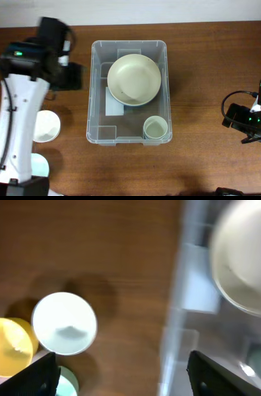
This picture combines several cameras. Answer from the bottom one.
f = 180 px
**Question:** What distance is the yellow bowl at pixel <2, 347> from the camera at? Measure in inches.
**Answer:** ~14.5 in.

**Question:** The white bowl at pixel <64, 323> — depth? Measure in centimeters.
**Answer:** ~36.6 cm.

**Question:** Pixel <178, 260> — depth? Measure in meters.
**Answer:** ~0.348 m.

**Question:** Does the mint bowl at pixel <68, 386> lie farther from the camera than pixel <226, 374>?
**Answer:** Yes.

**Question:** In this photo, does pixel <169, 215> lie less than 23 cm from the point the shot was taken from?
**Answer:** No.

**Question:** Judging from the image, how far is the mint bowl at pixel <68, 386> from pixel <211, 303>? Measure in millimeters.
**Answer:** ~343 mm.

